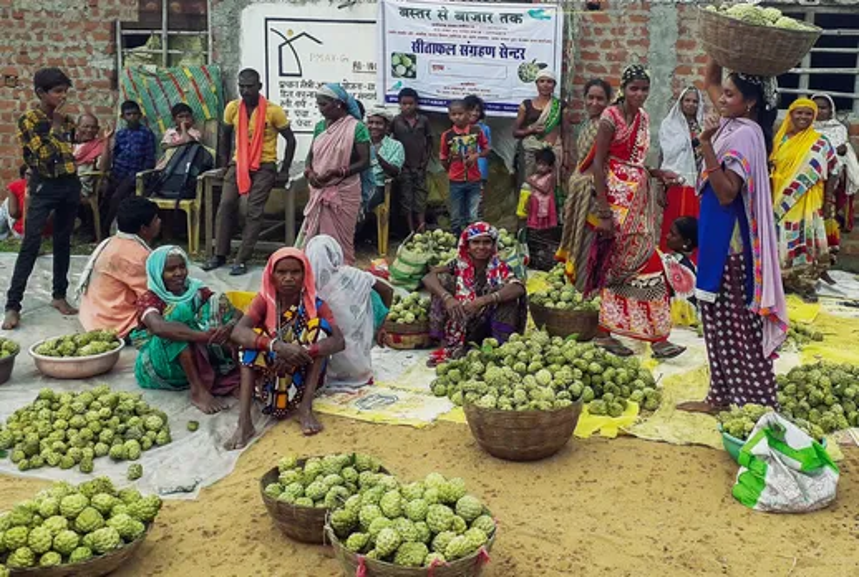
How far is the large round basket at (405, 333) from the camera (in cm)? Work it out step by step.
Edges: (380, 334), (430, 336)
Actual size ≈ 36.0 cm
Size in the image = √((430 − 380)² + (336 − 334)²) = 50 px
Focal length ≈ 920 px
Depth = focal length × actual size / size in the image = 920 × 36.0 / 50 = 662.4 cm
